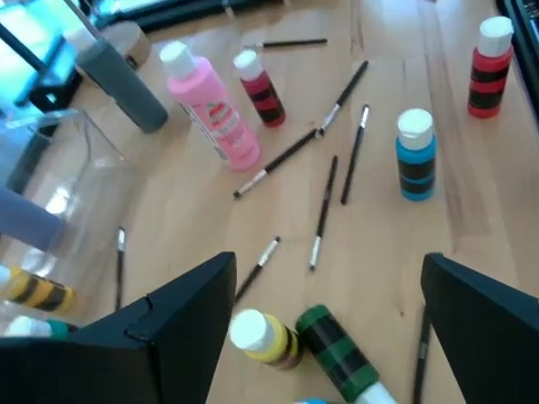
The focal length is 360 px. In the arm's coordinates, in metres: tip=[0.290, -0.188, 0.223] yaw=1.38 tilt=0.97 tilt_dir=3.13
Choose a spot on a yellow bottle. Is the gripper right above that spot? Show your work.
Yellow bottle: at (258, 336)
Where the gripper would land: (377, 378)
Gap right in the image ≈ -0.071 m
Gap up in the image ≈ 0.019 m
Image right, in the arm's axes = (cos(yaw), sin(yaw)) = (cos(1.38), sin(1.38)) = (0.190, 0.982)
Image up, in the arm's axes = (-sin(yaw), cos(yaw)) = (-0.982, 0.190)
Move = gap right * image right + gap up * image up = -0.071 * (0.190, 0.982) + 0.019 * (-0.982, 0.190) = (-0.032, -0.066) m
Goal = tip + move = (0.290, -0.188) + (-0.032, -0.066) = (0.258, -0.254) m
Distance to move = sqrt((-0.032)^2 + (-0.066)^2) = 0.073 m
Lined up (within 0.02 m)? 0.073 >= 0.02, so no
